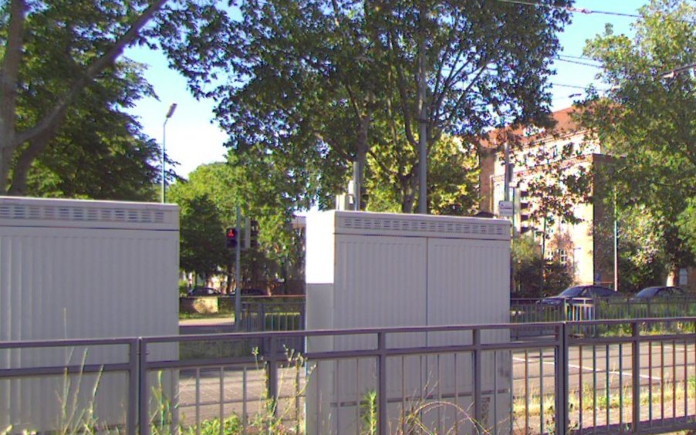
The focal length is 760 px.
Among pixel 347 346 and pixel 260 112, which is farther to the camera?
pixel 260 112

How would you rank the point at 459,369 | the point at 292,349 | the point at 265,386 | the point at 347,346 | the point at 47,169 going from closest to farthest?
the point at 292,349 < the point at 347,346 < the point at 459,369 < the point at 265,386 < the point at 47,169

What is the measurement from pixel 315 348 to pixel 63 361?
1.38m

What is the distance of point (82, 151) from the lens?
44303 millimetres

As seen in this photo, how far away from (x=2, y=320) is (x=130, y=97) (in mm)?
39857

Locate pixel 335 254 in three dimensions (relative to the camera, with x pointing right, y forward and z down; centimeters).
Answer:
(-7, 492, 23)

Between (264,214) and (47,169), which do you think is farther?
(264,214)

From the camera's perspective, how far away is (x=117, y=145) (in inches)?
1538

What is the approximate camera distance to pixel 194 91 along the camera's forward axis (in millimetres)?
22654

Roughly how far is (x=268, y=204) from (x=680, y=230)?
35.4 m

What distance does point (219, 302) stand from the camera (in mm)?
39726

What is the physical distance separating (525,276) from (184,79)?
1226 inches

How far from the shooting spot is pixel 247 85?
2040cm

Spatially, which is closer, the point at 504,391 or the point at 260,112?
the point at 504,391

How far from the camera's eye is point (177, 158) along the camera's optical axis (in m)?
41.2

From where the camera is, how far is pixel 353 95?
23.6m

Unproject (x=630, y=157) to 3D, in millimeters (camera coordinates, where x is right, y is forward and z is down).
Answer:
(13702, 35610, -2810)

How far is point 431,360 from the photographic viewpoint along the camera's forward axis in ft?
16.0

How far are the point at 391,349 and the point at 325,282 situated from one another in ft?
1.93

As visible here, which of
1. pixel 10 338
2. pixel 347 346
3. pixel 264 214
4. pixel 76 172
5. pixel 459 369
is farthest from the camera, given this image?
pixel 264 214

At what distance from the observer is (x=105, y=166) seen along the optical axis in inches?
1611

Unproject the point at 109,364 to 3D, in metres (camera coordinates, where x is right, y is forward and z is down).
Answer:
(-1.20, 4.05, 0.73)

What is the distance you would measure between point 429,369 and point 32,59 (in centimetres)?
1779
